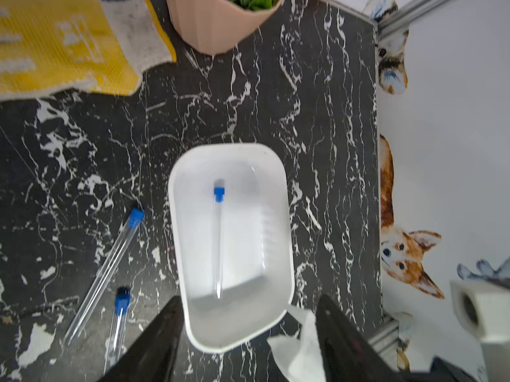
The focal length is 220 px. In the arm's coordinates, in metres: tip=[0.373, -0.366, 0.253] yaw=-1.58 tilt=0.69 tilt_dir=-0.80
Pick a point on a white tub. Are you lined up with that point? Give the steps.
White tub: pixel (174, 230)
Going straight down, the gripper lands at: (174, 232)
Error right in the picture ~ 0.000 m
Error up in the picture ~ 0.002 m
Picture right, in the arm's axes = (cos(yaw), sin(yaw)) = (cos(-1.58), sin(-1.58)) = (-0.009, -1.000)
Picture up, in the arm's axes = (-sin(yaw), cos(yaw)) = (1.000, -0.009)
Move = error right * picture right + error up * picture up = 0.000 * (-0.009, -1.000) + 0.002 * (1.000, -0.009) = (0.002, 0.000) m
Target = tip + move = (0.373, -0.366) + (0.002, 0.000) = (0.375, -0.366) m
Distance to move = sqrt(0.002**2 + 0.000**2) = 0.002 m
Lined up (within 0.02 m)? 0.002 < 0.02, so yes
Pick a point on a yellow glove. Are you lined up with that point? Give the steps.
Yellow glove: pixel (42, 46)
Going straight down, the gripper lands at: (174, 232)
Error right in the picture ~ -0.123 m
Error up in the picture ~ 0.187 m
Picture right, in the arm's axes = (cos(yaw), sin(yaw)) = (cos(-1.58), sin(-1.58)) = (-0.009, -1.000)
Picture up, in the arm's axes = (-sin(yaw), cos(yaw)) = (1.000, -0.009)
Move = error right * picture right + error up * picture up = -0.123 * (-0.009, -1.000) + 0.187 * (1.000, -0.009) = (0.188, 0.121) m
Target = tip + move = (0.373, -0.366) + (0.188, 0.121) = (0.561, -0.245) m
Distance to move = sqrt(0.188**2 + 0.121**2) = 0.224 m
Lined up (within 0.02 m)? 0.224 >= 0.02, so no
